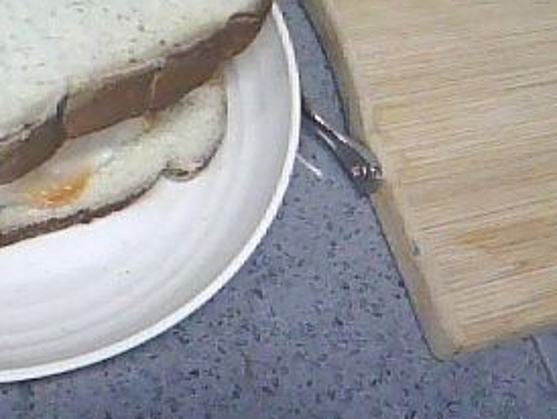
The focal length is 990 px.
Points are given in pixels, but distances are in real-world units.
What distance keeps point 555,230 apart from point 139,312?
5.89 inches

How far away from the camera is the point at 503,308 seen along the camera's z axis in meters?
0.327

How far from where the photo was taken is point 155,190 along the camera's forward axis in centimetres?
31.7

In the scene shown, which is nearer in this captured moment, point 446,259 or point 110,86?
point 110,86

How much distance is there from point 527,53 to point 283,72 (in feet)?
0.365

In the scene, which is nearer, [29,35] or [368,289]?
[29,35]

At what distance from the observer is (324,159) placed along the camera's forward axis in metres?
0.346

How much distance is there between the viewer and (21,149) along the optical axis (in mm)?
249

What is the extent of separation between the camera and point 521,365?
13.16 inches

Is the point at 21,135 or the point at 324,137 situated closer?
the point at 21,135

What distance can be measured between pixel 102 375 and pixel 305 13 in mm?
160

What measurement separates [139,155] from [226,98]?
4.1 centimetres

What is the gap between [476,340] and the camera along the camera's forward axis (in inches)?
12.56

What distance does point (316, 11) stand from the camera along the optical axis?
14.34 inches

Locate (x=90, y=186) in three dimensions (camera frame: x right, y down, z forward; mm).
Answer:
(-56, -7, 294)

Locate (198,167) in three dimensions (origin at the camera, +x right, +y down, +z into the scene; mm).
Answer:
(-26, -13, 318)

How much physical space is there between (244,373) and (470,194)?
0.101 metres

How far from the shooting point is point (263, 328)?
31.2 cm

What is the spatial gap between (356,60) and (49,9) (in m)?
0.120

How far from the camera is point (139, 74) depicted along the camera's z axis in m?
0.271

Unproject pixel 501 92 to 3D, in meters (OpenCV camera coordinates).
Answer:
(0.082, -0.043, 0.368)
